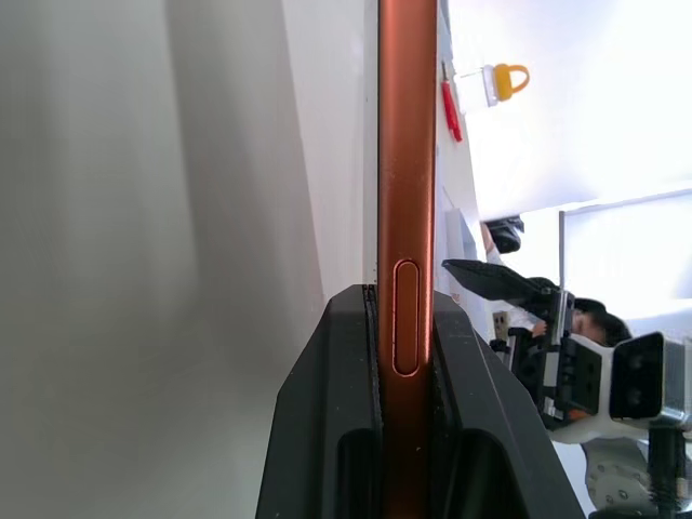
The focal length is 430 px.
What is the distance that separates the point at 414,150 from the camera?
0.217ft

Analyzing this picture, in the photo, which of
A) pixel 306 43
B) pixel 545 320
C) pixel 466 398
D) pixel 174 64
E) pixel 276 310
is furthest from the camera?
pixel 545 320

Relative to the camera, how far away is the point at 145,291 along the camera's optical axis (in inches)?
3.57

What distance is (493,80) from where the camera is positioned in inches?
27.67

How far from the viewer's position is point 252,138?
136 millimetres

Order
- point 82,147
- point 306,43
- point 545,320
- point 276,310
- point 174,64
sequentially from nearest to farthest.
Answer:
point 82,147 → point 174,64 → point 276,310 → point 306,43 → point 545,320

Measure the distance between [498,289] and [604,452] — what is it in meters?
0.143

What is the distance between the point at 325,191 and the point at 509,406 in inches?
5.21

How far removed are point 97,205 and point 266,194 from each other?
60 mm

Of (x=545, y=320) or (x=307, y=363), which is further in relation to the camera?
(x=545, y=320)

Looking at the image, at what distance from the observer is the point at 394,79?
2.58 inches

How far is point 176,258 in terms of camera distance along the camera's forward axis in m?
0.100

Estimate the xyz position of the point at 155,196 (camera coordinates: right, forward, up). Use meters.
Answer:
(-0.044, 0.097, 0.015)

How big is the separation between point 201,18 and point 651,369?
0.796ft

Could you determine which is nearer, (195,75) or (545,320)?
(195,75)

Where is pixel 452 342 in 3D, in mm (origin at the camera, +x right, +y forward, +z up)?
(18, 71, -13)

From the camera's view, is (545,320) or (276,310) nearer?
(276,310)

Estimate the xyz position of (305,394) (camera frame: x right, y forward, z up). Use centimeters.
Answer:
(-0.6, 6.3, -2.0)

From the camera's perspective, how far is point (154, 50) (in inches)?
4.07

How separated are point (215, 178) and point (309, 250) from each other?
51 millimetres

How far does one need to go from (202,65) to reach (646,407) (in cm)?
24.0

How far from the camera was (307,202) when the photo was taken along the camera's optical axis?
6.40 inches

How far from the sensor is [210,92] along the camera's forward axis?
4.75 inches
